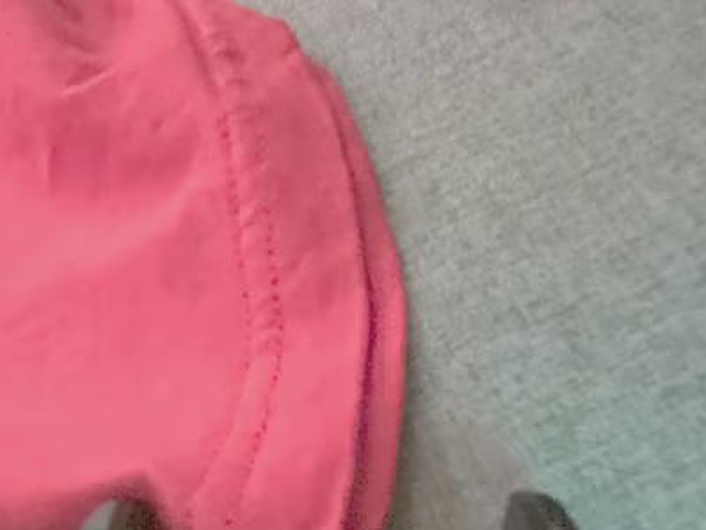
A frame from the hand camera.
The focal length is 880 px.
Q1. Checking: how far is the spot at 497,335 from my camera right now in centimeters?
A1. 11.2 centimetres.

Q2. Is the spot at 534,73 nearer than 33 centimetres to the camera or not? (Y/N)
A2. Y.

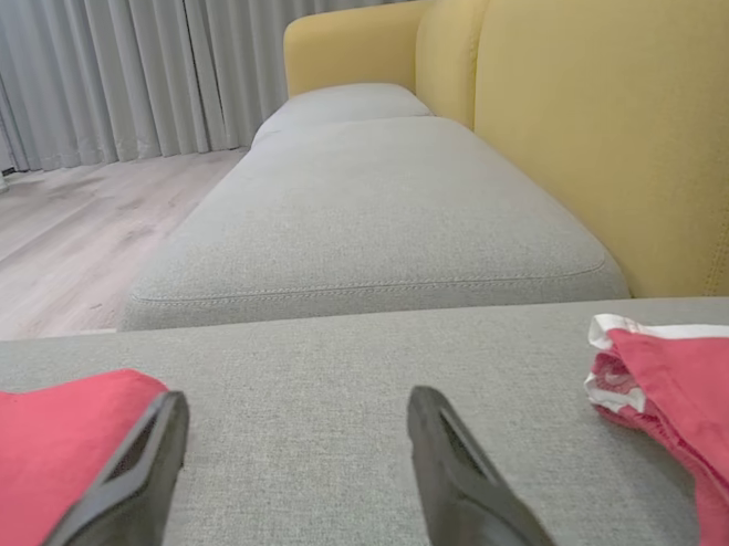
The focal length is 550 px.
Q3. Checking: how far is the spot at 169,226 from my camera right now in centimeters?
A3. 203.4 centimetres.

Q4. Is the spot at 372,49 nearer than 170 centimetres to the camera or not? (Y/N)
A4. N.

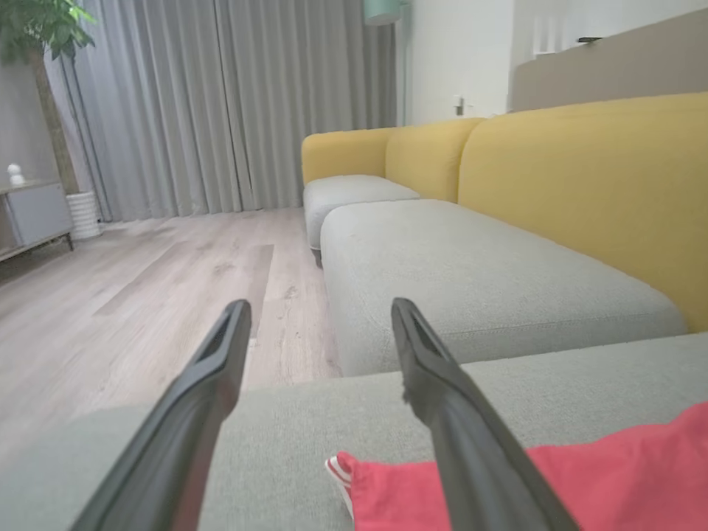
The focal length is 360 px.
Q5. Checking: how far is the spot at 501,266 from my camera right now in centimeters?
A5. 73.0 centimetres.

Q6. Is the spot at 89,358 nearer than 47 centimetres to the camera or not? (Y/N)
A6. N.

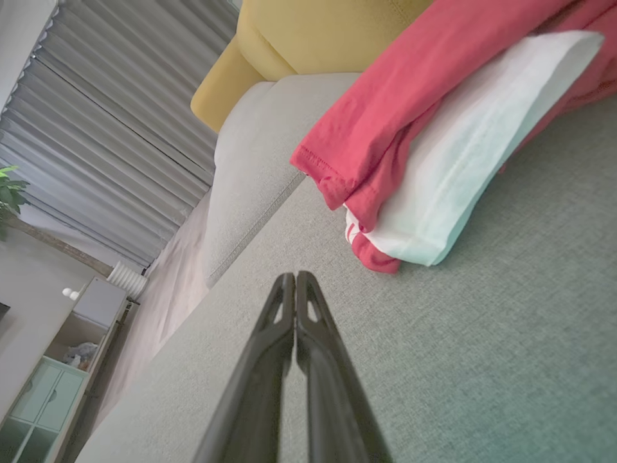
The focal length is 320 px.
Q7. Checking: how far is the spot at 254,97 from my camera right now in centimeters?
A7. 186.6 centimetres.

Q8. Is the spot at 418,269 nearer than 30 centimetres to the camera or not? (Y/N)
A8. Y.

